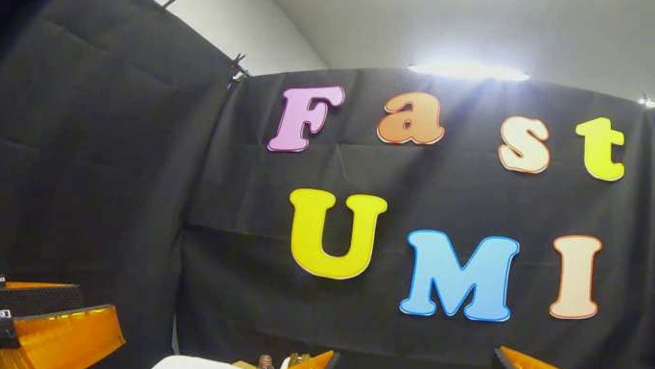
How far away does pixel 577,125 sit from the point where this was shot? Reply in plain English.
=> In this image, the depth of pixel 577,125 is roughly 87.5 centimeters.
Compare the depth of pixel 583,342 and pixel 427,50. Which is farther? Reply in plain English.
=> Comparing how far pixel 583,342 and pixel 427,50 are from the camera, the farther is pixel 427,50.
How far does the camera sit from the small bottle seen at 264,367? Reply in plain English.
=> From where the picture was taken, the small bottle seen at 264,367 is about 64.9 centimeters away.
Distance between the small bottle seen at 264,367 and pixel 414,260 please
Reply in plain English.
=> From the small bottle seen at 264,367 to pixel 414,260 it is 58.4 centimeters.
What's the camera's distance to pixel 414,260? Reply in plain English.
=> The z-distance from the camera to pixel 414,260 is 91.3 centimeters.
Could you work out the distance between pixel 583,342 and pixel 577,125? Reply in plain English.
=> Taking depth into account, pixel 583,342 and pixel 577,125 are 91.5 centimeters apart.
